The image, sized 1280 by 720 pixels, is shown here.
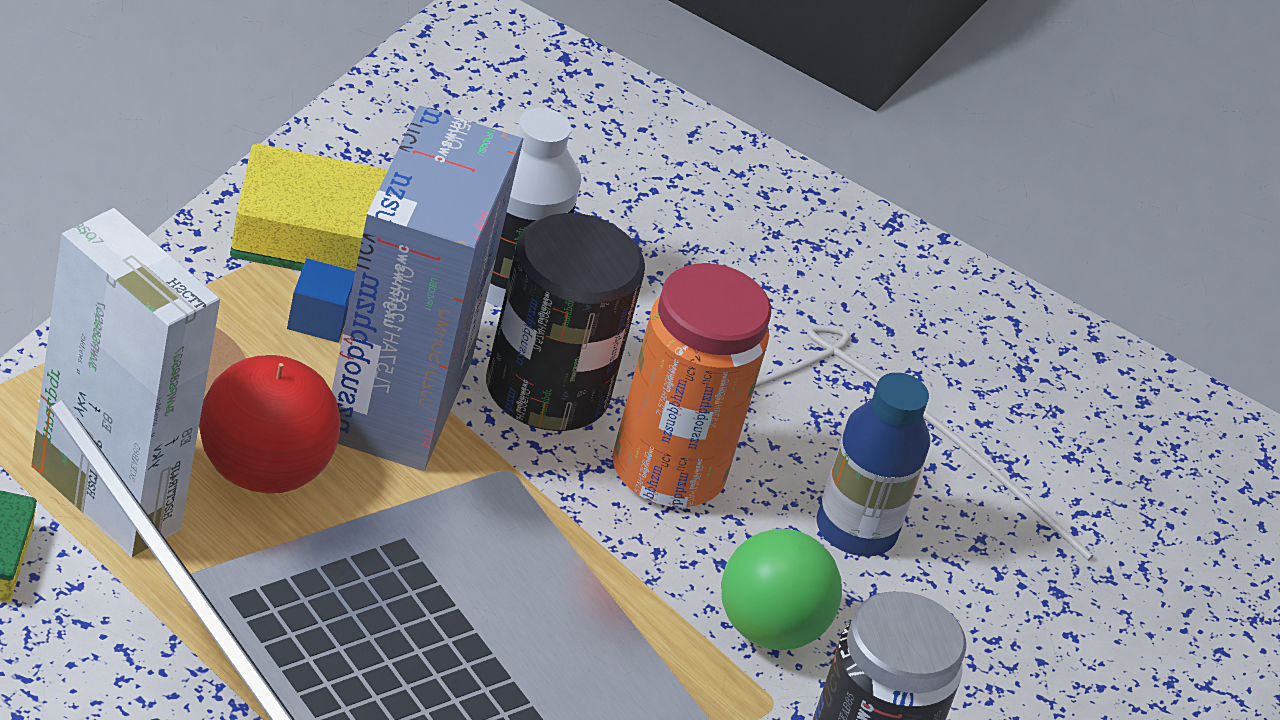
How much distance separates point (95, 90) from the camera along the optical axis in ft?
11.22

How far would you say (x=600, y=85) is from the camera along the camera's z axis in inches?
98.80

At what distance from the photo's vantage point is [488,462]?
2.24m

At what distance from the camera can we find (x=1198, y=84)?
3.74 metres

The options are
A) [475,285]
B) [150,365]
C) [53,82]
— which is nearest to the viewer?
[150,365]

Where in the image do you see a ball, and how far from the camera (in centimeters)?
(781, 589), 213.6 centimeters

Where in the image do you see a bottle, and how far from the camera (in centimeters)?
[876, 468], 220.1 centimeters

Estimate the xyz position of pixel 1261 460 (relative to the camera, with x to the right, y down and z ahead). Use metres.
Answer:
(0.374, 0.061, 2.375)

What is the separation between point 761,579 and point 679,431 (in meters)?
0.11

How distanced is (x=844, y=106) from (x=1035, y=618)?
1.42 meters

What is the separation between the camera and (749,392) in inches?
86.59

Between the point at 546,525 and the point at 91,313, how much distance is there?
29.5cm

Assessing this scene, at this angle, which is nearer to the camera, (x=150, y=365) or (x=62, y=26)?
(x=150, y=365)

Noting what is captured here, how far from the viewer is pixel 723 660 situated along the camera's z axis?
7.114ft

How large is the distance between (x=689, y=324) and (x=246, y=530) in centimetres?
26.9

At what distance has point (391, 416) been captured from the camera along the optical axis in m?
2.21

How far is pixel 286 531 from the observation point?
7.132ft

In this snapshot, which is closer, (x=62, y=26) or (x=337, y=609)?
(x=337, y=609)

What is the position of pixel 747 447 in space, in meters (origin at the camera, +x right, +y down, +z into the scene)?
(0.063, 0.051, 2.295)
